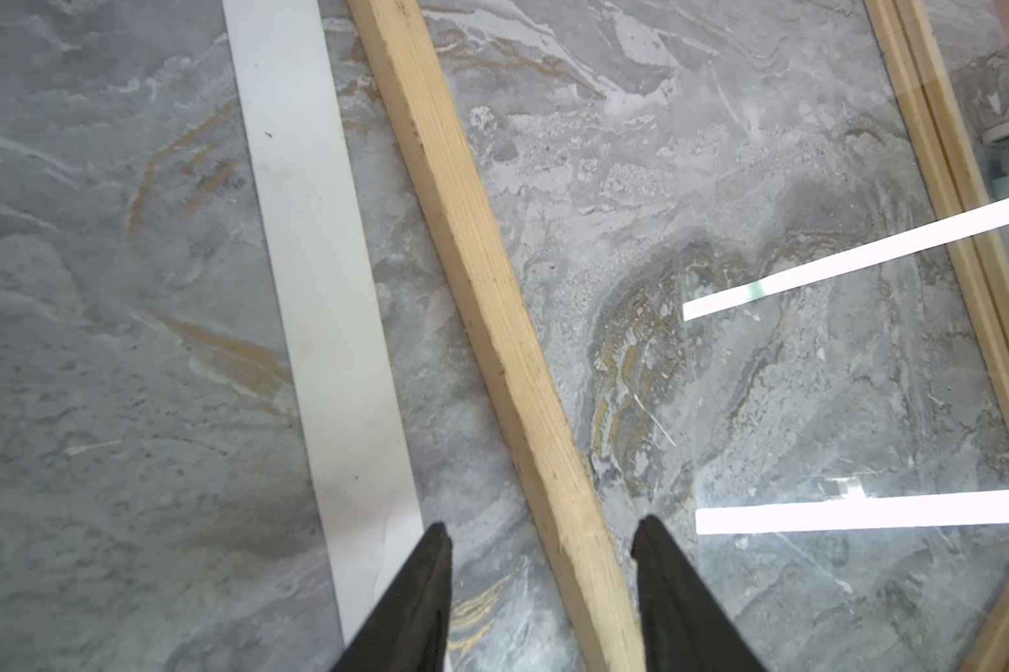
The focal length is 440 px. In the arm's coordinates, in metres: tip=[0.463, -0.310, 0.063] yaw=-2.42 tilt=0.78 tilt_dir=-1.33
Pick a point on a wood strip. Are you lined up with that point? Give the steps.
Wood strip: pixel (579, 548)
Going straight down, the gripper lands at: (475, 501)
Offset right in the picture ≈ 0.027 m
Offset up in the picture ≈ -0.012 m
Picture right, in the arm's axes = (cos(yaw), sin(yaw)) = (cos(-2.42), sin(-2.42)) = (-0.751, -0.661)
Picture up, in the arm's axes = (-sin(yaw), cos(yaw)) = (0.661, -0.751)
Move = offset right · picture right + offset up · picture up = 0.027 · (-0.751, -0.661) + (-0.012) · (0.661, -0.751) = (-0.028, -0.009) m
New position = tip + move = (0.463, -0.310) + (-0.028, -0.009) = (0.435, -0.319) m
Length of the move = √((-0.028)² + (-0.009)²) = 0.029 m
Lined up (within 0.02 m)? 0.029 ≥ 0.02, so no
